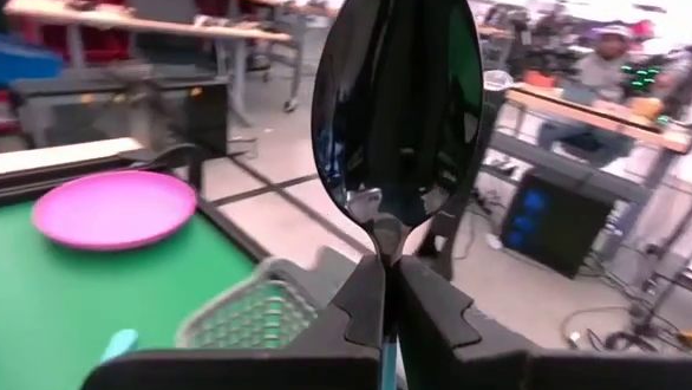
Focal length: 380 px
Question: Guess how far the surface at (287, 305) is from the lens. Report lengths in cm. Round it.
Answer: around 30 centimeters

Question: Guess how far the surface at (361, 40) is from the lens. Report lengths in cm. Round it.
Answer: around 10 centimeters

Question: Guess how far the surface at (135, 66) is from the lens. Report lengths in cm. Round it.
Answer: around 323 centimeters

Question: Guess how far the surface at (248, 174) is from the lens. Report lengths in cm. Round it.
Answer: around 261 centimeters

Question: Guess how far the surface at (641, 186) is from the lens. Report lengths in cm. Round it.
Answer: around 214 centimeters

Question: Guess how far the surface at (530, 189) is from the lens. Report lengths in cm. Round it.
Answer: around 219 centimeters

